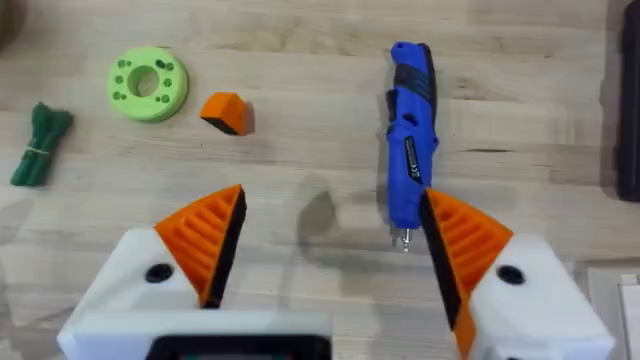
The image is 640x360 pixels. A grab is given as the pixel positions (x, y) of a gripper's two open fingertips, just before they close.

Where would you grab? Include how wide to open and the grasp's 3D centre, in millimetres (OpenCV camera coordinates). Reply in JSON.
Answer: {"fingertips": [[199, 123], [247, 94]], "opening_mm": 59, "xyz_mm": [-108, -70, 389]}

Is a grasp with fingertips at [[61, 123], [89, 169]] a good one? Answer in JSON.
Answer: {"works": false, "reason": "finger_hits_object"}

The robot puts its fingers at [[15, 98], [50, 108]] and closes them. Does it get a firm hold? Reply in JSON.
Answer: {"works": false, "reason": "finger_hits_object"}

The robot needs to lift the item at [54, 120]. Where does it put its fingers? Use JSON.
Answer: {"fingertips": [[22, 144], [74, 152]]}

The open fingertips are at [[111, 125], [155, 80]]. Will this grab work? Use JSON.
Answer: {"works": true}

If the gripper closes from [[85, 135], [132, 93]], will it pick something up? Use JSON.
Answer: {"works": false, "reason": "finger_hits_object"}

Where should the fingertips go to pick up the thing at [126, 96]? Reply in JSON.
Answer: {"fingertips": [[125, 124], [149, 89]]}

